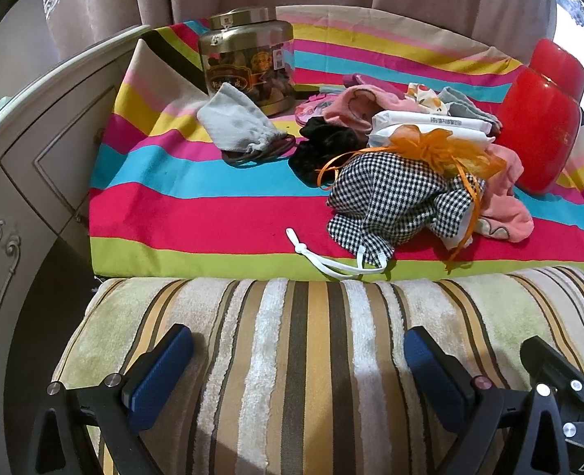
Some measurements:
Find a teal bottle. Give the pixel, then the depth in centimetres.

no teal bottle visible

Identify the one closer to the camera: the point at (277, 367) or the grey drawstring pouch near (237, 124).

the point at (277, 367)

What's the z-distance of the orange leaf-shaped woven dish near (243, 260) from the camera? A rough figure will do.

not found

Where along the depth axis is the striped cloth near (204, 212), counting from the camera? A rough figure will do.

24 centimetres

